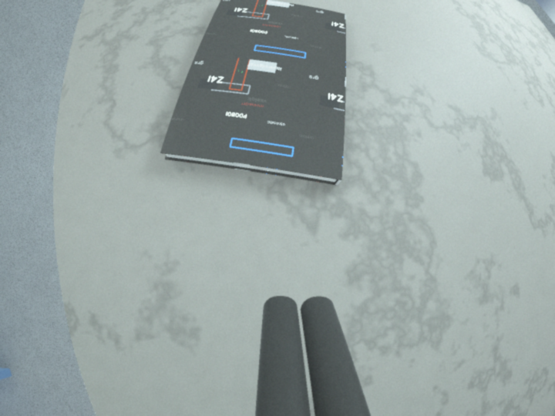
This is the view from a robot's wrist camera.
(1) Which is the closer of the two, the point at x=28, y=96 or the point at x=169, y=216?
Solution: The point at x=169, y=216.
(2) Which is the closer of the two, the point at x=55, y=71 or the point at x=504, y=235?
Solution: The point at x=504, y=235.
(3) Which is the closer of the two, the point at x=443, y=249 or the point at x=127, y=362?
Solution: The point at x=127, y=362.
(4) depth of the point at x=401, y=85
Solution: 23.0cm.
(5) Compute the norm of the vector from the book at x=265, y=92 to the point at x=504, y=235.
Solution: 24.6cm.
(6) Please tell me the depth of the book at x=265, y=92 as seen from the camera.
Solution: 20.1cm.
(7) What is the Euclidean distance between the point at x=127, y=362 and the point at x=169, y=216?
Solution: 10.9cm.
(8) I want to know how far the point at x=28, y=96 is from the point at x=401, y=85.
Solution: 172.8cm.
